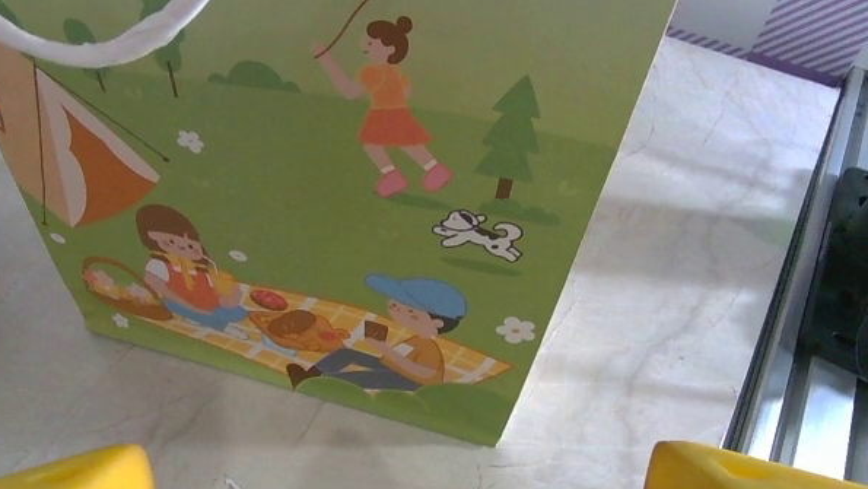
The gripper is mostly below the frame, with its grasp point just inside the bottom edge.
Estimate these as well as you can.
For the arm to point straight at the thin white handle, its up/down shift in the gripper's own frame is 0.06m up.
Relative to the jaws, the side-to-side position of the thin white handle is 0.05m left.
Along where the gripper points, the separation between its tips and the thin white handle is 0.07m.
